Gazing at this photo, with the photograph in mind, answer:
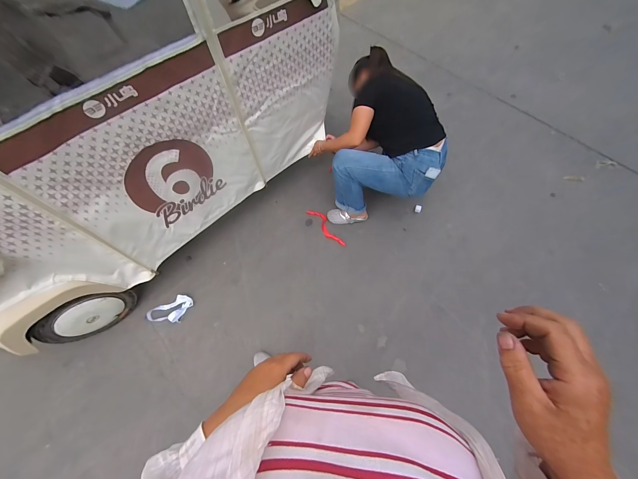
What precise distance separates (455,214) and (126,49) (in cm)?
201.5

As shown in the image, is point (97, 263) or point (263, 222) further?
point (263, 222)

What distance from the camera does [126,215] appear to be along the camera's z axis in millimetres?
1061

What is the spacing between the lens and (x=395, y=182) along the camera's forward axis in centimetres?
132.2

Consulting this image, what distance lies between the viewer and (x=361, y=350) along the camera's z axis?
4.463ft

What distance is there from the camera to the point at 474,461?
0.753ft

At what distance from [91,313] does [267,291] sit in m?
0.808

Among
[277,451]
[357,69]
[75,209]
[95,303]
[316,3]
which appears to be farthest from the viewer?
[357,69]

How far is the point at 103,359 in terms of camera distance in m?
1.388

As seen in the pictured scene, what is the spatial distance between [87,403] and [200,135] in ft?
4.526

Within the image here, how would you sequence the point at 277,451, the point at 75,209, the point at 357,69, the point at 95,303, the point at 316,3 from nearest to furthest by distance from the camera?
1. the point at 277,451
2. the point at 75,209
3. the point at 316,3
4. the point at 95,303
5. the point at 357,69

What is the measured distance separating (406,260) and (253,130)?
105.5 centimetres

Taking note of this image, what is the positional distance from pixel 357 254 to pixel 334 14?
1.132 meters

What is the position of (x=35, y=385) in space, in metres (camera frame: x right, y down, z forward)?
(-1.508, 0.775, 1.427)

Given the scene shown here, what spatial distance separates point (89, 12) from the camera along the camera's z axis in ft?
4.025

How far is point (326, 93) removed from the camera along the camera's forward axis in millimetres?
1389

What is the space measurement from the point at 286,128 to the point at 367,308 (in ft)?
3.368

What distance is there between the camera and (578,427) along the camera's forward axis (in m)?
0.213

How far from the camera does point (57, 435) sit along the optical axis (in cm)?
126.6

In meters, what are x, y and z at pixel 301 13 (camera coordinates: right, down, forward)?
(-0.065, -0.857, 1.017)

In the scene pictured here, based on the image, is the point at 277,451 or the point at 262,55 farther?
the point at 262,55

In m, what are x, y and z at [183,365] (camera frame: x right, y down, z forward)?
(-0.717, 0.666, 1.421)

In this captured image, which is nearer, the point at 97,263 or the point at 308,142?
the point at 97,263
